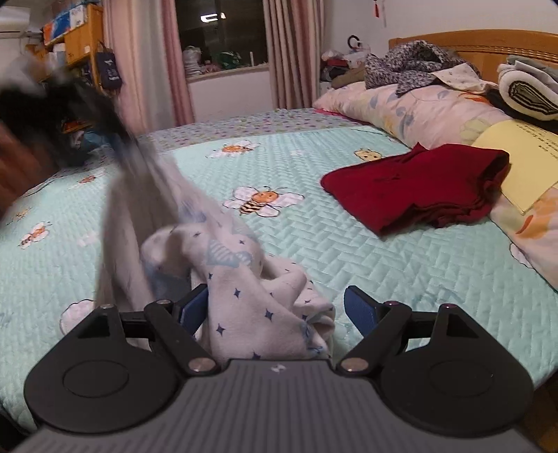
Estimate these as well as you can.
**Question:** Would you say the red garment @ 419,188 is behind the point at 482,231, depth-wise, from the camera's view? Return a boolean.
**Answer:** true

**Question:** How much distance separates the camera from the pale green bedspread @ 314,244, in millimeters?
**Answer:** I'd estimate 314 millimeters.

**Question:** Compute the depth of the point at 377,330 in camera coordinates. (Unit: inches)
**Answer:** The depth is 2.8 inches.

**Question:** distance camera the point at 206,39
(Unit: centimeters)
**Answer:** 225.3 centimeters or so.

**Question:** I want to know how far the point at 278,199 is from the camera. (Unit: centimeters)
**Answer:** Roughly 43.6 centimeters from the viewpoint.

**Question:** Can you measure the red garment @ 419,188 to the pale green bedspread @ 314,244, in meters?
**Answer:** About 0.199 meters.

